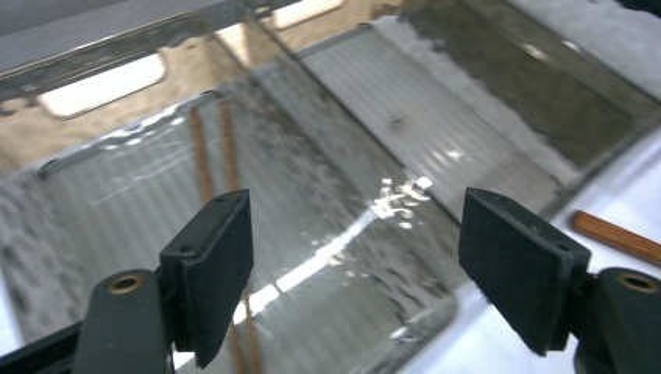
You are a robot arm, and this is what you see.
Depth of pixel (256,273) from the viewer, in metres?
Roughly 0.225 meters.
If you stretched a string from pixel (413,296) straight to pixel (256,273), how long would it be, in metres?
The distance is about 0.103 meters.
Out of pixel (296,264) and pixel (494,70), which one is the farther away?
Pixel (494,70), by depth.
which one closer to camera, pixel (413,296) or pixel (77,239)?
Closer: pixel (413,296)
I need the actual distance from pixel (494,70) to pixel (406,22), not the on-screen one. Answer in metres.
I get 0.124 meters.
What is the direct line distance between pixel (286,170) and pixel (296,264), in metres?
It's about 0.070 meters.
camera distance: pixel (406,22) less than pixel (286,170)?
nope
